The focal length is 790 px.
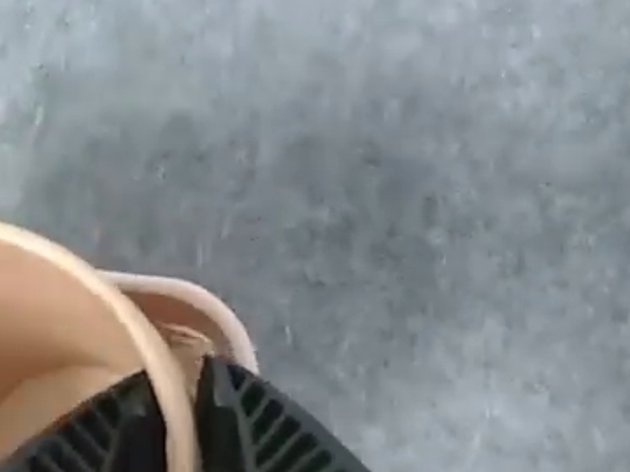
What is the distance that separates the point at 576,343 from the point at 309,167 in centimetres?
10.0

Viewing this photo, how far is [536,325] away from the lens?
0.255 m

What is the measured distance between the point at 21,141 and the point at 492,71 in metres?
0.155

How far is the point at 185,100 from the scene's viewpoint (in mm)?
260

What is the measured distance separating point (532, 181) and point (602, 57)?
4.5cm

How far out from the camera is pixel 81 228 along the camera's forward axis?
0.257 metres

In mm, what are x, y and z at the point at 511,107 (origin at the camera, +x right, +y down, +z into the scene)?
(62, -40, 261)

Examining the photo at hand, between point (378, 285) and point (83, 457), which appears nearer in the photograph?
point (83, 457)

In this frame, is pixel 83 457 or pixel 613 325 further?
pixel 613 325

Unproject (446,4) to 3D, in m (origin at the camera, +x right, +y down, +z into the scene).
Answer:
(0.042, -0.074, 0.264)

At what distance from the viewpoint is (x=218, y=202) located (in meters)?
0.257

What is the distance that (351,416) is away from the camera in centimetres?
25.2

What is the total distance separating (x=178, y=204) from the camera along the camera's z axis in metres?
0.257

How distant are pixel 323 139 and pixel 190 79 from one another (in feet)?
0.158

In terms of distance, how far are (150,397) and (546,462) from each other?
0.561 ft

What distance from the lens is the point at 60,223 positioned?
0.257 meters

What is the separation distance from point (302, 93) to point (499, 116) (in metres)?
0.063

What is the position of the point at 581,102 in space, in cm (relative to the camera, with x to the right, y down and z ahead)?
(8.3, -4.2, 26.1)

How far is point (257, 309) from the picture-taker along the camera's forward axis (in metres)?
0.254

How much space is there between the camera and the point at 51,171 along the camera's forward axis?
25.8cm
